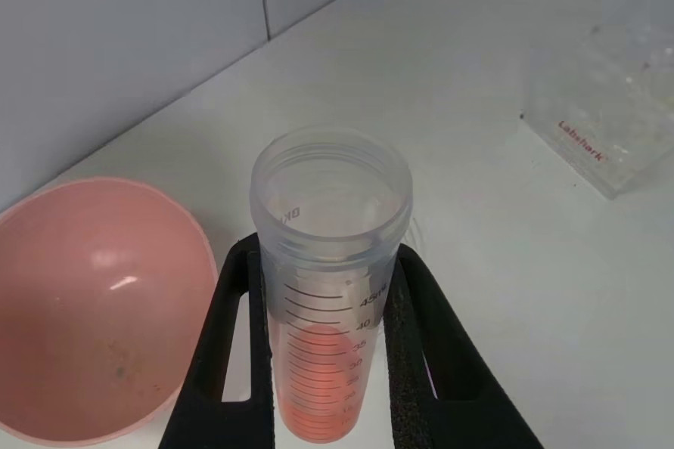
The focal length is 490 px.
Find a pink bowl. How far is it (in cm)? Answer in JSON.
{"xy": [87, 282], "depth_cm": 33.0}
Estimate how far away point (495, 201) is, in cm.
34.5
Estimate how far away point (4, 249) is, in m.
0.288
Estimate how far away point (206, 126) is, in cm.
38.2
